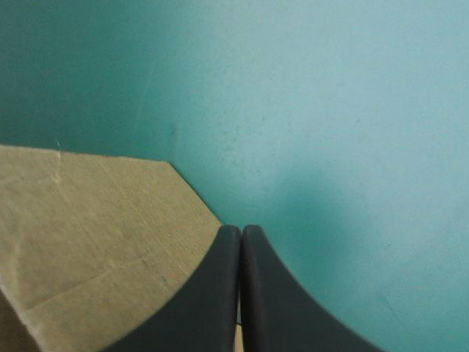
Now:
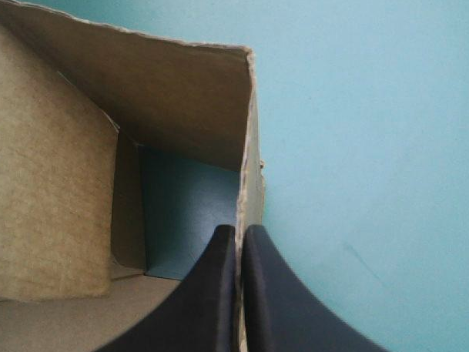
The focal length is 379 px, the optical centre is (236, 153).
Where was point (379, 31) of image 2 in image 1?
[451, 46]
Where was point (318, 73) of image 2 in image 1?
[366, 97]
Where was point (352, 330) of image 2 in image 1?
on the gripper
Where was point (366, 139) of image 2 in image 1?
[413, 184]
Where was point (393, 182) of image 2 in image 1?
[437, 240]
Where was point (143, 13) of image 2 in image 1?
[168, 6]
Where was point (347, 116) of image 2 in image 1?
[395, 155]
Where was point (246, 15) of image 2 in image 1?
[287, 14]
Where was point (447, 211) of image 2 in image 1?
out of view
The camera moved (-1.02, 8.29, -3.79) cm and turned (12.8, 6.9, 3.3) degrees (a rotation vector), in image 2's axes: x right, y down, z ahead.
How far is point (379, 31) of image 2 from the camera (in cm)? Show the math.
In image 1: (451, 46)
Lens distortion: small
With the camera's turn undone = (451, 46) rotated by (-12.8, -6.9, -3.3) degrees = (384, 127)
Disparity in y = 127 - 31 = 96 px
Pixels from centre = 127 - 153 = -26 px
Depth = (focal length * move down - pixels from centre * move ahead) / disparity = (379 * 8.29 - (-26) * (-3.79)) / 96 = (3141.91 - 98.54) / 96 = 3043.37 / 96 = 31.7 cm
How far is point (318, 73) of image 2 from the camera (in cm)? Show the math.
In image 1: (366, 97)
Lens distortion: small
With the camera's turn undone = (366, 97) rotated by (-12.8, -6.9, -3.3) degrees = (315, 177)
Disparity in y = 177 - 73 = 104 px
Pixels from centre = 177 - 153 = 24 px
Depth = (focal length * move down - pixels from centre * move ahead) / disparity = (379 * 8.29 - 24 * (-3.79)) / 104 = (3141.91 - (-90.96)) / 104 = 3232.87 / 104 = 31.1 cm
